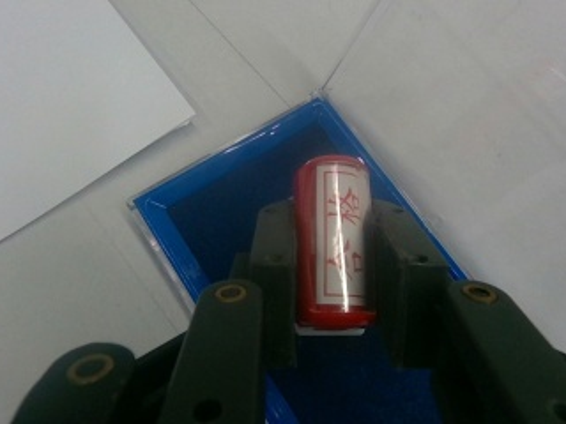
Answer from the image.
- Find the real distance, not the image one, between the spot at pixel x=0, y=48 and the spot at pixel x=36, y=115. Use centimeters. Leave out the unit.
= 3.9
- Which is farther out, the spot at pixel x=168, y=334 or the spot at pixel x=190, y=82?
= spot at pixel x=190, y=82
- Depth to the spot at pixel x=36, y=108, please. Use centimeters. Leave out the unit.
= 15.9
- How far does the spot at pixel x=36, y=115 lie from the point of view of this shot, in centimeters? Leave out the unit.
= 15.8
